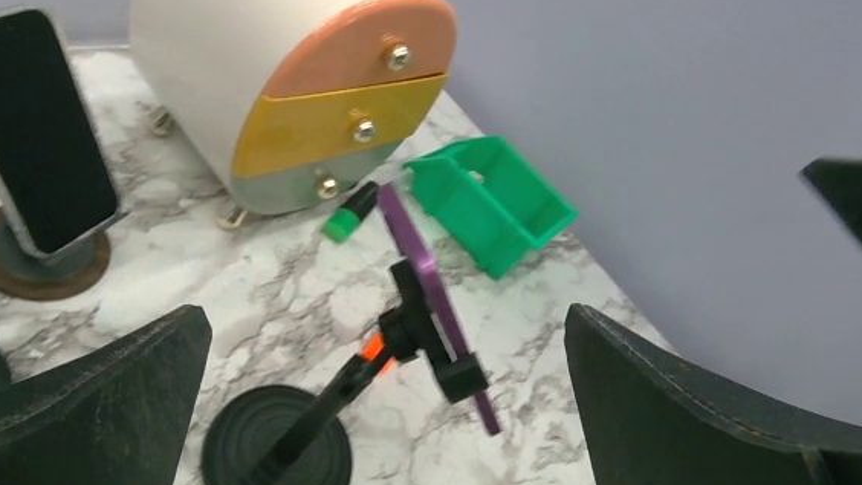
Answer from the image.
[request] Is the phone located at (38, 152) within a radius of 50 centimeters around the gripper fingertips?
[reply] yep
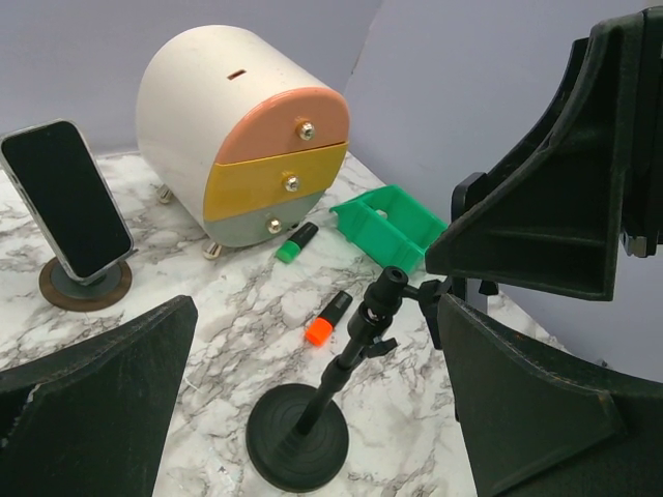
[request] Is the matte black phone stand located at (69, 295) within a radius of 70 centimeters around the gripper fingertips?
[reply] yep
